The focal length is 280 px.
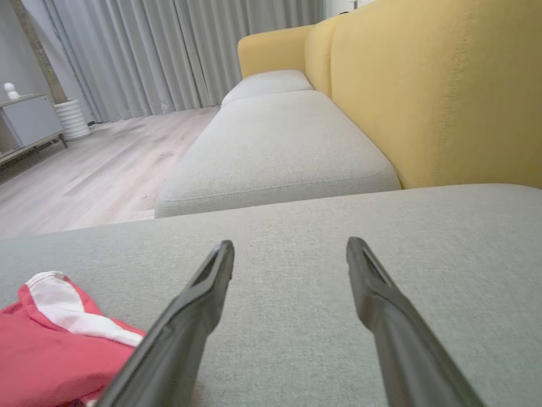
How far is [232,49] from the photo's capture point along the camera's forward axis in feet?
10.849

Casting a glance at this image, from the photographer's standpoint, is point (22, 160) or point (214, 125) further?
point (22, 160)

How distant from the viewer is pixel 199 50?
10.862ft

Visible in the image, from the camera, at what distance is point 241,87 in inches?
77.62

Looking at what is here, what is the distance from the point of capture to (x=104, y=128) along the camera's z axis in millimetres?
3328

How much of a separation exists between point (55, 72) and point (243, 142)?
136.56 inches

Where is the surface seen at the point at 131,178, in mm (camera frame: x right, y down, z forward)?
(-850, -149, 1763)

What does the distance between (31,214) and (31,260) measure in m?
1.445

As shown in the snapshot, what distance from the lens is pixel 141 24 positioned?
125.94 inches

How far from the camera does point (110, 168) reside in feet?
6.512

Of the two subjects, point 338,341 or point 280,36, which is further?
point 280,36

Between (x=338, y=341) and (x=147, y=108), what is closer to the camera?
(x=338, y=341)

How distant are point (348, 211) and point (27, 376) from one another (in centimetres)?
35.8

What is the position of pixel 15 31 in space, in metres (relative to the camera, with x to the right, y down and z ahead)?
(-2.366, -1.590, 2.697)

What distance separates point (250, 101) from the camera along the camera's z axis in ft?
4.508

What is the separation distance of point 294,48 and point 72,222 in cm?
218.3

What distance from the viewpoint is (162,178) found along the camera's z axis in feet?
5.485

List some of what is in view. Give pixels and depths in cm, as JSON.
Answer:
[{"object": "garment", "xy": [20, 350], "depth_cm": 20.0}]
